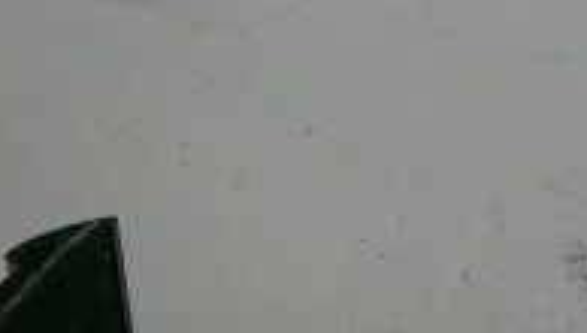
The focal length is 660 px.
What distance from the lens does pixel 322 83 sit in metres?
0.252

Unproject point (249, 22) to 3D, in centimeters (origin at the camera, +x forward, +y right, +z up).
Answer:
(29.3, -1.8, 6.1)

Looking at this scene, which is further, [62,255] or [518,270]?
[518,270]

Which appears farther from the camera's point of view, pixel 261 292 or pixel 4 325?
pixel 261 292

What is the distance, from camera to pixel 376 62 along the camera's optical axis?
257mm

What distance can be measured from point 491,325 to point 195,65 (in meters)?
0.163

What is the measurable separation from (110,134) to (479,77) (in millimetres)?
136

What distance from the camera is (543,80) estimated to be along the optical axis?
0.236m

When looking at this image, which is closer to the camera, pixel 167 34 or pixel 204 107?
pixel 204 107

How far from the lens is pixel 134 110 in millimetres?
256

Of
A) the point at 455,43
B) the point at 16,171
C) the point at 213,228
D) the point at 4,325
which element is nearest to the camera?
the point at 4,325

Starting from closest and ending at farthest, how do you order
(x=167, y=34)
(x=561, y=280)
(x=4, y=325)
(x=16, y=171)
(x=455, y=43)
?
(x=4, y=325) → (x=561, y=280) → (x=16, y=171) → (x=455, y=43) → (x=167, y=34)

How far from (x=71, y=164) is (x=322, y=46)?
106mm

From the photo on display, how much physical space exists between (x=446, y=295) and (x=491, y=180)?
4.7 cm

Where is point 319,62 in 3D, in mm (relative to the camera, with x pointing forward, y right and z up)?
(263, 11, 41)

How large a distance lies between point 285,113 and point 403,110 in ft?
0.140

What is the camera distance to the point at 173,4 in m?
0.313

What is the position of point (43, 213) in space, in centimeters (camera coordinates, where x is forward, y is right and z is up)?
(22.1, -7.9, -1.6)

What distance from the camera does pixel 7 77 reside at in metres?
0.285

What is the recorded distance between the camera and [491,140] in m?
0.215

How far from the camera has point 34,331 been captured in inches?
2.90

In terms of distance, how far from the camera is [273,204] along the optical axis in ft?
0.684
